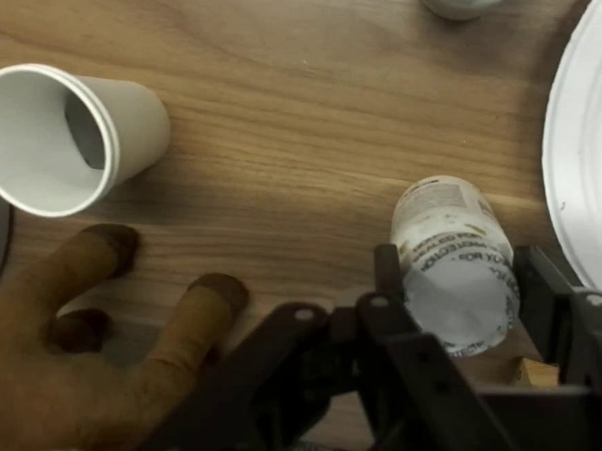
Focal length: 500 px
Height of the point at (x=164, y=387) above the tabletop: 0.084 meters
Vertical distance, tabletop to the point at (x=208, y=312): 0.030 meters
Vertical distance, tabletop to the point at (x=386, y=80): 0.000 meters
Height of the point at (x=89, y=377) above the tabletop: 0.095 meters
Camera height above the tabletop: 0.247 meters
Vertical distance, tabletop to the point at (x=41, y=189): 0.055 meters
